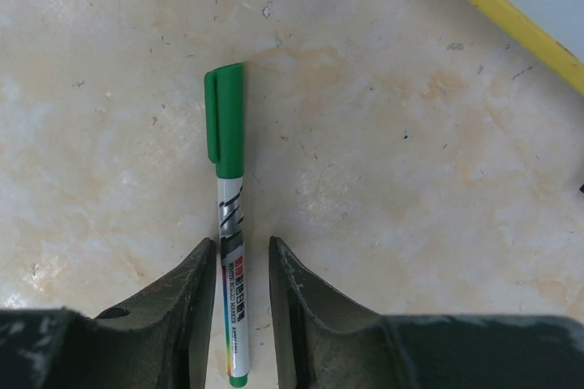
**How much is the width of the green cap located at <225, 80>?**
14 mm.

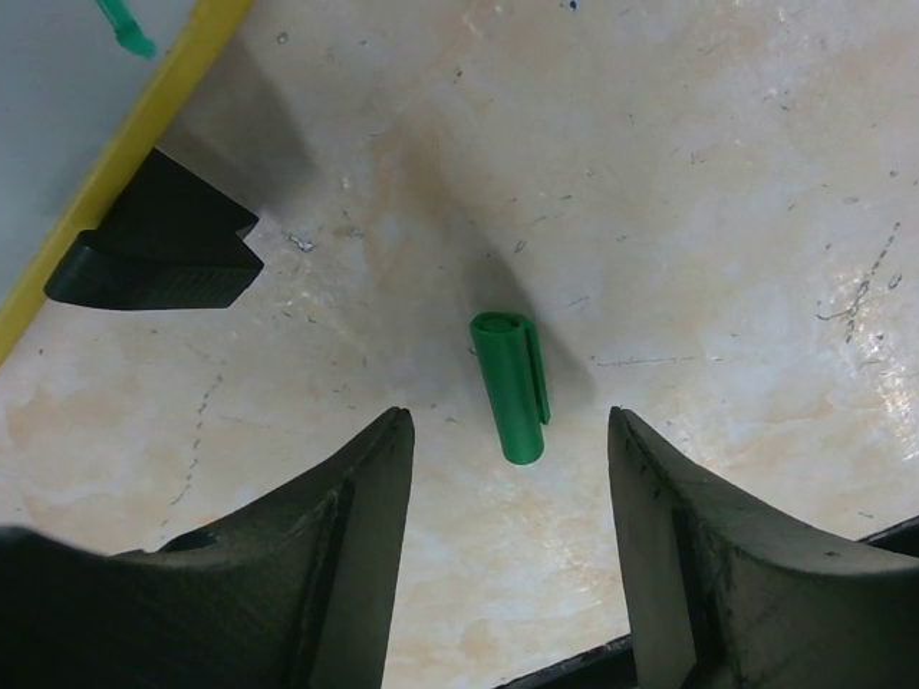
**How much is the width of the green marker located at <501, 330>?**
15 mm.

